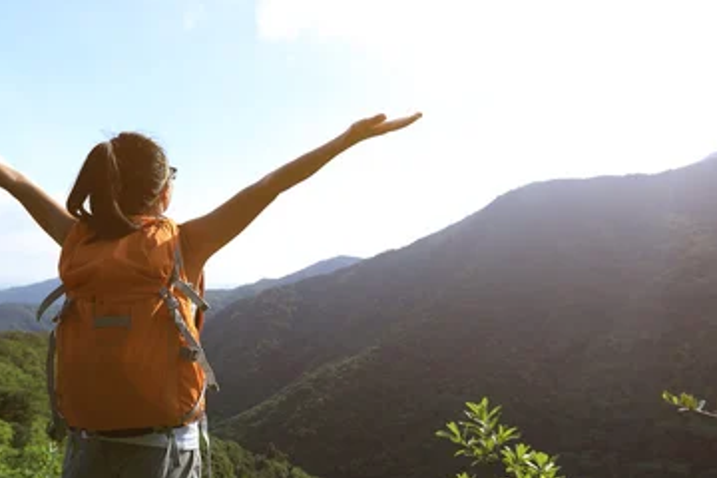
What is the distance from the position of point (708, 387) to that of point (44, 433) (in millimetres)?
66498

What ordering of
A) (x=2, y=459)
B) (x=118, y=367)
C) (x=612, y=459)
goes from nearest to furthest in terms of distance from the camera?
(x=118, y=367), (x=2, y=459), (x=612, y=459)

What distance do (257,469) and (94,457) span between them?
5240 centimetres

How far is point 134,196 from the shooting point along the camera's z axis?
2.18m

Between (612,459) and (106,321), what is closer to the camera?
(106,321)

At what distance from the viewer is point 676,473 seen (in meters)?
61.5

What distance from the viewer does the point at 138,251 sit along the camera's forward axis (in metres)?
2.00

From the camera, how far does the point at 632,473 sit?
202ft

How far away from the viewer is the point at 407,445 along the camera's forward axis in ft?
227

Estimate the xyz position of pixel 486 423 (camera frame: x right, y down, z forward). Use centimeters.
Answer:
(65, 95, 310)

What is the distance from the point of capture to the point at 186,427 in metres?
2.00

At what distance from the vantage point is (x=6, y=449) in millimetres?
13184

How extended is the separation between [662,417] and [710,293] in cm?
1994

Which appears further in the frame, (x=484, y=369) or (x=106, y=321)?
(x=484, y=369)

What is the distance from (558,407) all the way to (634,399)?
319 inches

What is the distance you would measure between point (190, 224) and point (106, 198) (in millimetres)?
307

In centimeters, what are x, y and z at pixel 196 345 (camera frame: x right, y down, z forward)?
(-56, 37, 199)

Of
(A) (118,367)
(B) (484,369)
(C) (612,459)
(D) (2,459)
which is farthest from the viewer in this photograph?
(B) (484,369)

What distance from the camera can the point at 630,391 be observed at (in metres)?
71.6

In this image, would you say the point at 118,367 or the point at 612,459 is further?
the point at 612,459

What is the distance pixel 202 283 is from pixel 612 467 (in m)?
69.8

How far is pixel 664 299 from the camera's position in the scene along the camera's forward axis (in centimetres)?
8208

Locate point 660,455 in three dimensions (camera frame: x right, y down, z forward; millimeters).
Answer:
(30846, 22355, 63642)
